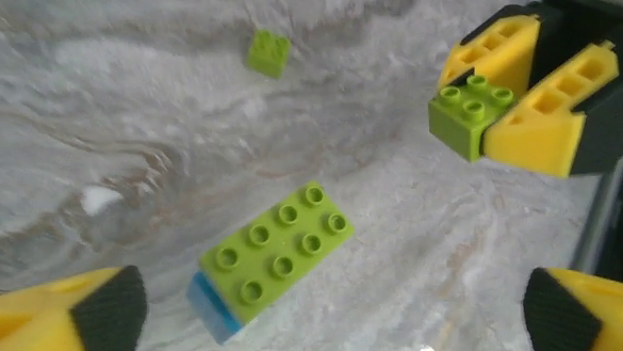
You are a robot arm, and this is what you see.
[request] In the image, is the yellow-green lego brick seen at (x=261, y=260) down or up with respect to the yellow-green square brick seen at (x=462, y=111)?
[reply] Down.
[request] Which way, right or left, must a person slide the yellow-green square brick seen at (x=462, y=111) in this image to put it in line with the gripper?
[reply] Left.
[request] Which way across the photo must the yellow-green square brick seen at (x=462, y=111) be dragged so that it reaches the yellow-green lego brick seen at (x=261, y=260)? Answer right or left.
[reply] Left.
